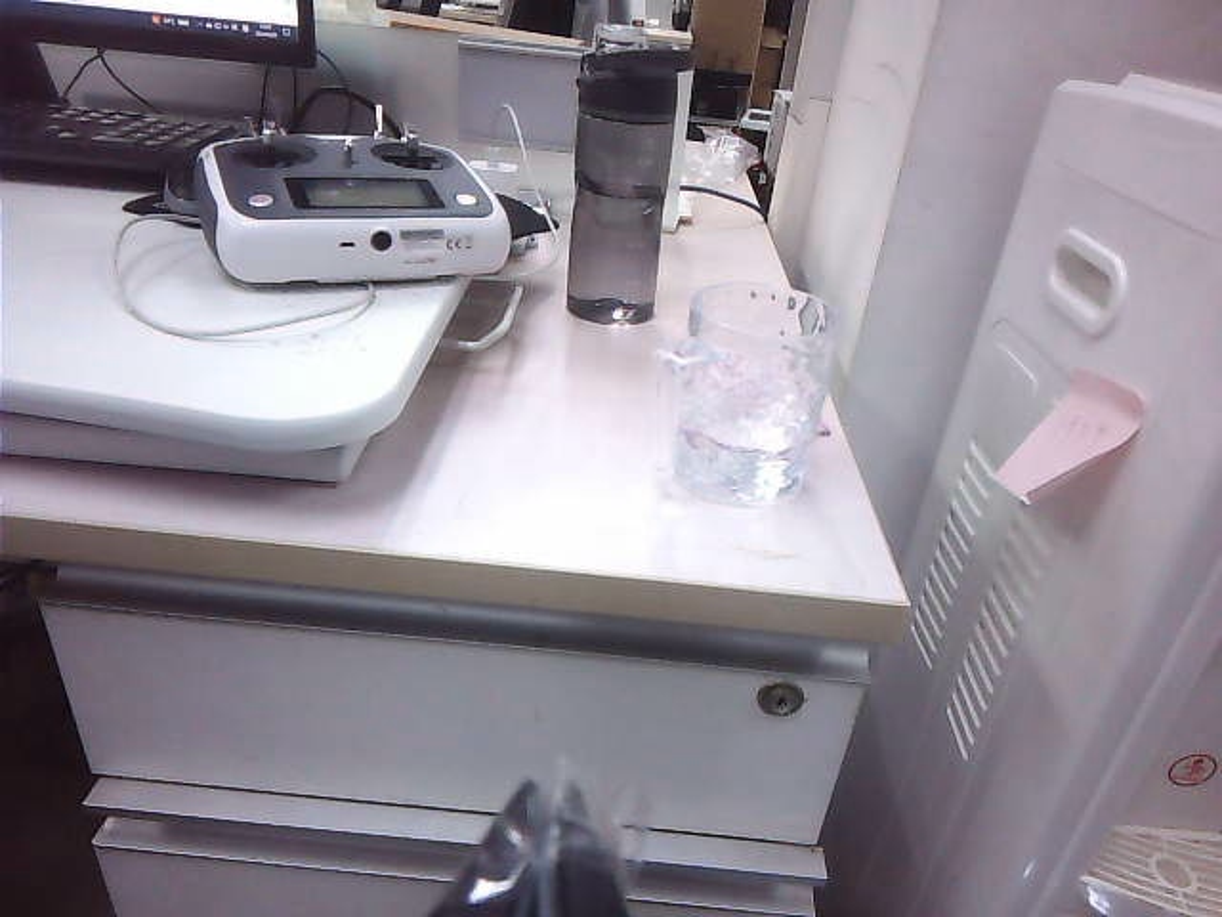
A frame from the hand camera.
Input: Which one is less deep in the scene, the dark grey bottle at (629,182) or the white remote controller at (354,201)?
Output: The white remote controller.
